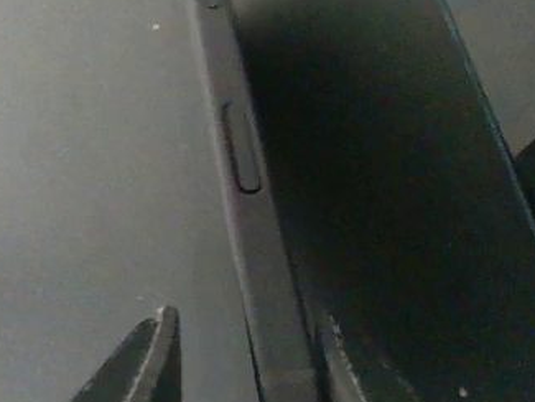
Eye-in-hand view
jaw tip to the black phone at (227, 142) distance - 3.1 centimeters
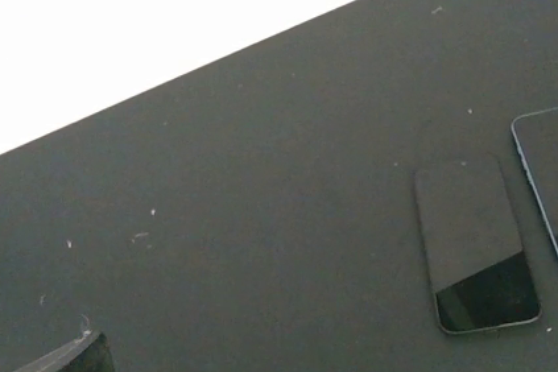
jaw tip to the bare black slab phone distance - 30.1 centimeters
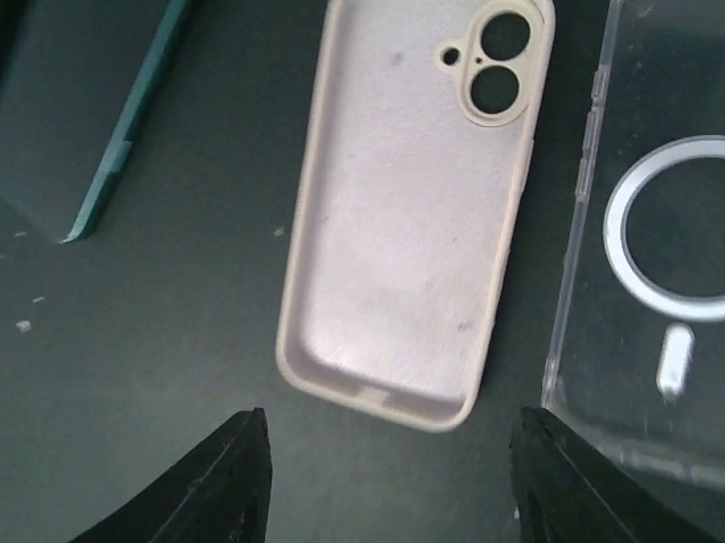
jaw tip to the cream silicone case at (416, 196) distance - 10.2 centimeters
